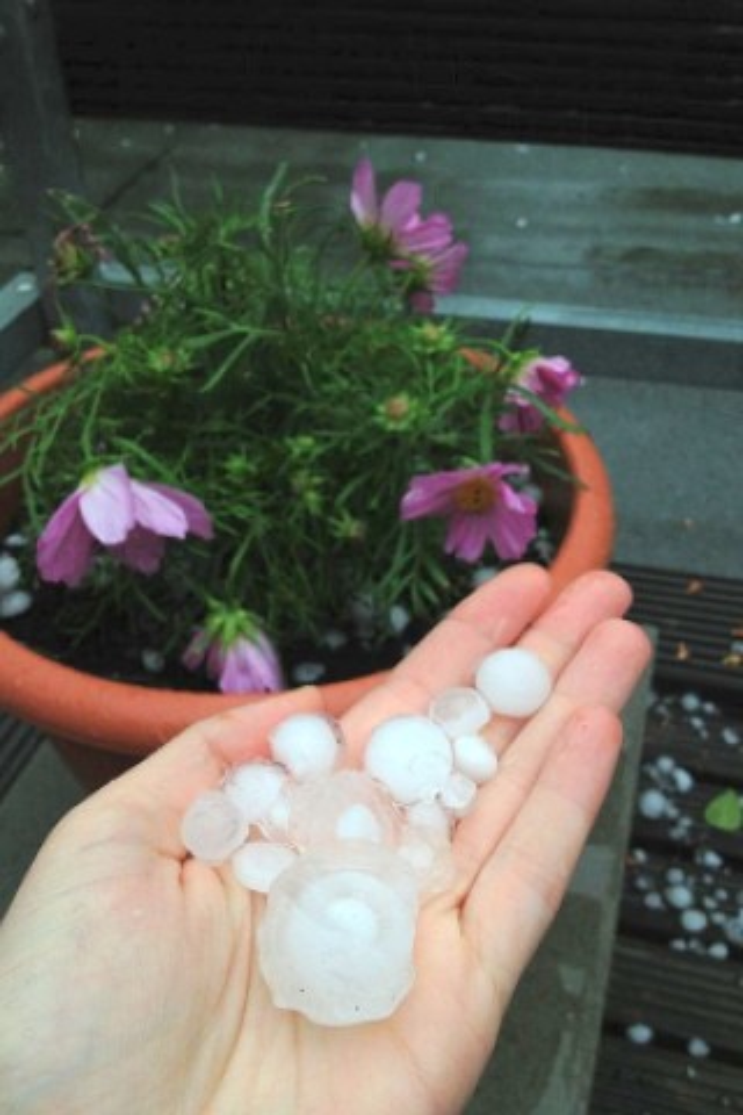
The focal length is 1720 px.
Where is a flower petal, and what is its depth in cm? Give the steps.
Pixel: (66, 544)
Edges: (61, 581), (73, 493)
Size in pixels = √((73 - 61)² + (581 - 493)²) = 89 px
Real size ≈ 2.6 cm
Depth = focal length × real size / size in pixels = 1720 × 2.6 / 89 = 50.2 cm
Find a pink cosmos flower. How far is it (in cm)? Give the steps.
Pixel: (117, 526)
Edges: (38, 547), (200, 502)
Size in pixels = √((200 - 38)² + (547 - 502)²) = 168 px
Real size ≈ 4.8 cm
Depth = focal length × real size / size in pixels = 1720 × 4.8 / 168 = 49.1 cm
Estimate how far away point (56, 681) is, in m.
0.518
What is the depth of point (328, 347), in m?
0.563
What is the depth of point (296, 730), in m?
0.465
